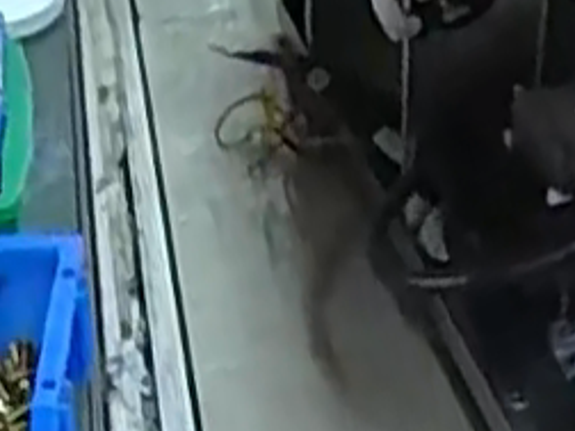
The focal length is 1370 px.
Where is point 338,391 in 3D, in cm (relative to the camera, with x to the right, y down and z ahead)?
(2.6, 8.9, 69.6)

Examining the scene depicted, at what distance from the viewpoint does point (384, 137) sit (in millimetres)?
789

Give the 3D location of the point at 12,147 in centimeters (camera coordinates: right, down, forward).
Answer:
(-14.1, -3.5, 69.6)

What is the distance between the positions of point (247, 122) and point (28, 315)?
253 millimetres

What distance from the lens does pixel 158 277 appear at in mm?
783

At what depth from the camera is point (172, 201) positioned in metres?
0.839

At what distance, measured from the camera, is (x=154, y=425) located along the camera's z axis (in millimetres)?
670

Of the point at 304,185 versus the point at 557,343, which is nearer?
the point at 557,343

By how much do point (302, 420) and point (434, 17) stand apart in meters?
0.206

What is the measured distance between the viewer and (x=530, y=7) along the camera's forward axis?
0.708 metres

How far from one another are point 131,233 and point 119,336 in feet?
0.392

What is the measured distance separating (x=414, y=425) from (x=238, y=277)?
0.564 ft

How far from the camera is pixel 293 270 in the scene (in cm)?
79.6

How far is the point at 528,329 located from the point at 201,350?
164 mm

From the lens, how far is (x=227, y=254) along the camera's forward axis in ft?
2.641

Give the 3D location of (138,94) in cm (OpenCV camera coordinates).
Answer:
(-11.1, -9.0, 101.4)

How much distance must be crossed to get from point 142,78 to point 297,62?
0.535 feet

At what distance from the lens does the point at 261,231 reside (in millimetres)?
829

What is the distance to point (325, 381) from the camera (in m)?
0.703
